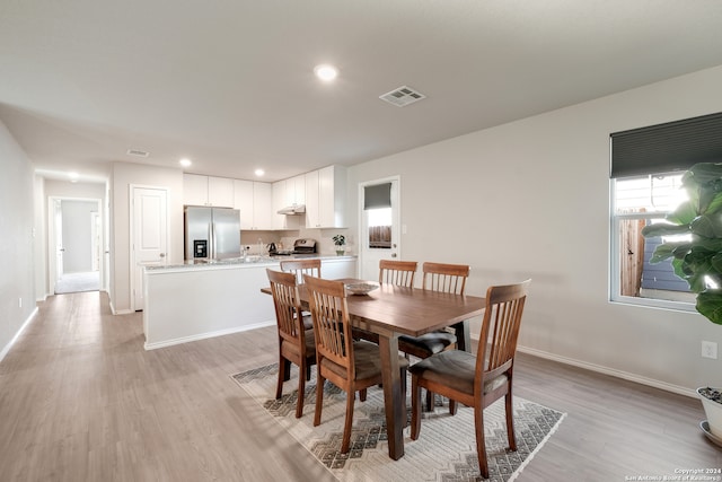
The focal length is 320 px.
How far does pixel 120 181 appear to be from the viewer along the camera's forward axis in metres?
5.02

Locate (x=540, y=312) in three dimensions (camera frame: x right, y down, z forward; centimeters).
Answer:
(178, 70, 320)

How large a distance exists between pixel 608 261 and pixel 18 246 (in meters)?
6.62

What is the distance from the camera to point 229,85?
2.53 m

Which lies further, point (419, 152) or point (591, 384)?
point (419, 152)

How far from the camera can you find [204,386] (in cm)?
265

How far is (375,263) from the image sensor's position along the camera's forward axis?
16.7 ft

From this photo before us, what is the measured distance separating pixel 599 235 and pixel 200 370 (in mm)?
3773

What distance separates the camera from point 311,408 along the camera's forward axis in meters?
2.31

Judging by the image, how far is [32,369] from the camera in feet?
9.79

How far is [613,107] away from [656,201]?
0.86 m

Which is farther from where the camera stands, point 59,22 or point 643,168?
point 643,168

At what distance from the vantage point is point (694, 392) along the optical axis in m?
2.40

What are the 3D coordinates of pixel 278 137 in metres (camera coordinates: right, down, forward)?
(-0.99, -1.23, 3.85)

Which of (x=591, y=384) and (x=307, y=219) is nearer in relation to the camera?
(x=591, y=384)

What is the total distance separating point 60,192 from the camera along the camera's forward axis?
6.75m

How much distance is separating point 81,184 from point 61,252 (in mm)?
3556

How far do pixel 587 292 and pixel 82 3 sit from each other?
4.02 metres

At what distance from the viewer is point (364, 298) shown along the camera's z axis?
2.44 metres

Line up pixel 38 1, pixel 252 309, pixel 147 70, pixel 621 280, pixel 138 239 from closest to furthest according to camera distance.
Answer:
pixel 38 1, pixel 147 70, pixel 621 280, pixel 252 309, pixel 138 239

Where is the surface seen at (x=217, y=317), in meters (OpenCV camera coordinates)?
(-1.78, 0.95, 3.99)

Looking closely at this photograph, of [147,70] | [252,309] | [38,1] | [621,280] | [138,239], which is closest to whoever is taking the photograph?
[38,1]

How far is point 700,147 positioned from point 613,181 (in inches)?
21.8
